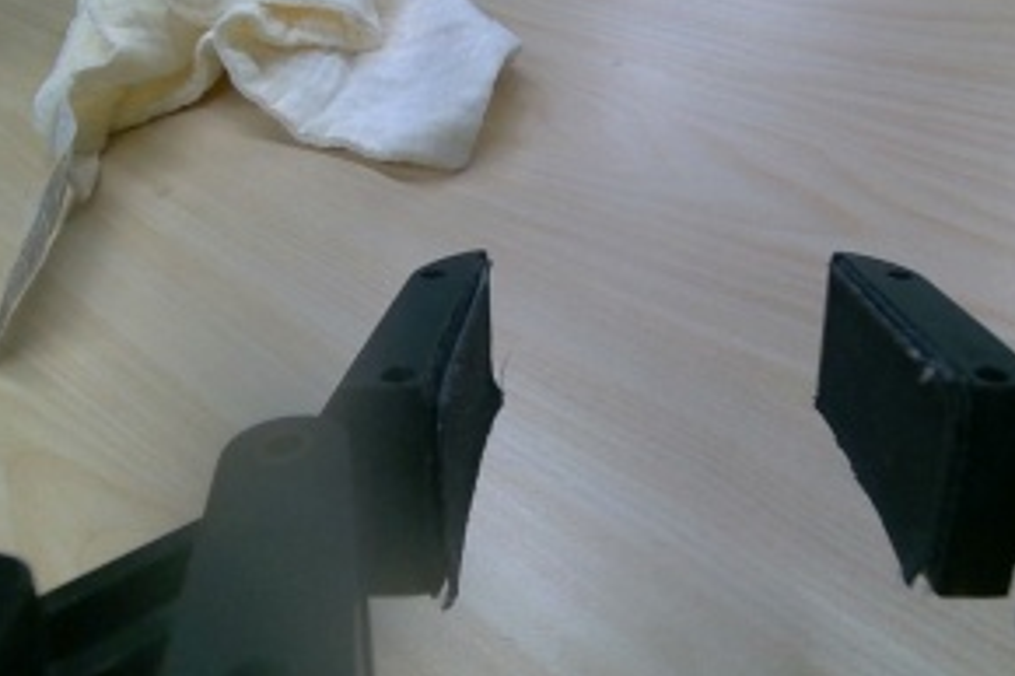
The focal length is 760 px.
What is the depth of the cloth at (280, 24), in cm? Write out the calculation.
True size ≈ 15.7 cm
Endpoints: (64, 42), (476, 8)
Apparent size = √((476 − 64)² + (42 − 8)²) = 413 px
Depth = focal length × true size / apparent size = 760 × 15.7 / 413 = 28.9 cm
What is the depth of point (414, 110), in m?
0.251
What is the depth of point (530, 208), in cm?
22.3
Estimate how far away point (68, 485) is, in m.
0.176
